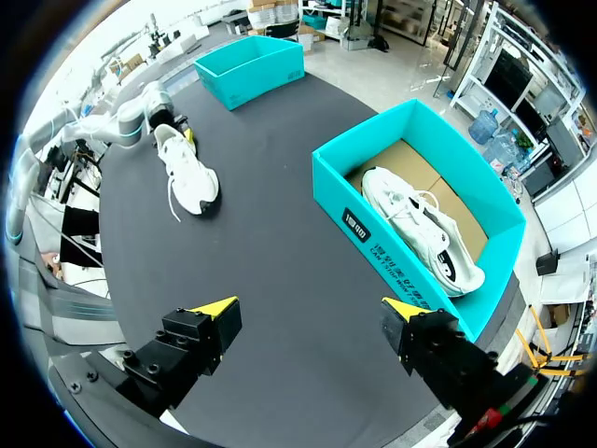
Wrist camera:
Is point x=340, y=144 nearer the camera than point x=373, y=259, or is it the reverse? Answer in a sentence.
Comparing point x=340, y=144 with point x=373, y=259, the nearer to the camera is point x=340, y=144.

which is nearer, point x=215, y=93 or point x=165, y=263
Answer in a sentence.
In this photo, of point x=215, y=93 and point x=165, y=263, the one closer to the camera is point x=165, y=263.

What's the camera depth reading for point x=199, y=133? Answer in a sentence.
The z-distance from the camera to point x=199, y=133 is 47.6 cm.

Along the viewing direction, how far away is point x=443, y=232? Answer in a sentence.
Point x=443, y=232 is at a depth of 27.0 cm.

How far does point x=234, y=381 lie from the point of view of this shot? Answer in a sentence.
The distance between the lens and point x=234, y=381 is 28.2 cm.

In three-dimensional space, how far apart are point x=199, y=133 and point x=215, y=93? Answer in a sentence.
Between point x=199, y=133 and point x=215, y=93, the distance is 19.2 cm.

